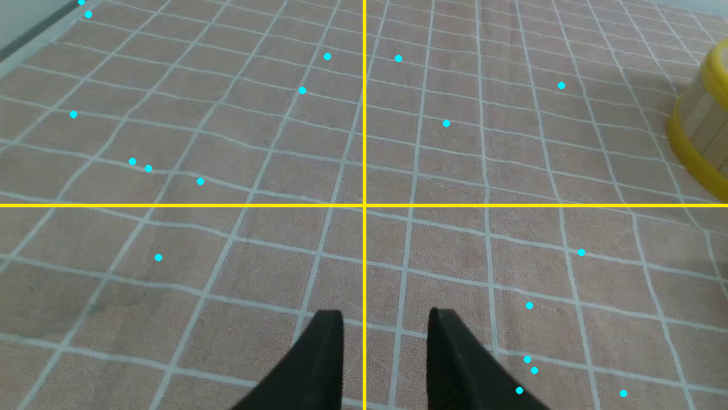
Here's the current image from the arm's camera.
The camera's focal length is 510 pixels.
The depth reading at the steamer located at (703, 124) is 37.6 cm.
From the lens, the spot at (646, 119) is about 43.1 cm away.
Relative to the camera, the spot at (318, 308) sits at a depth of 25.4 cm.
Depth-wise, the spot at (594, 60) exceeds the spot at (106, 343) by 27.2 cm.
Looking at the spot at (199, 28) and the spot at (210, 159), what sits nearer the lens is the spot at (210, 159).
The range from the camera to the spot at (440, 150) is 36.0 cm.
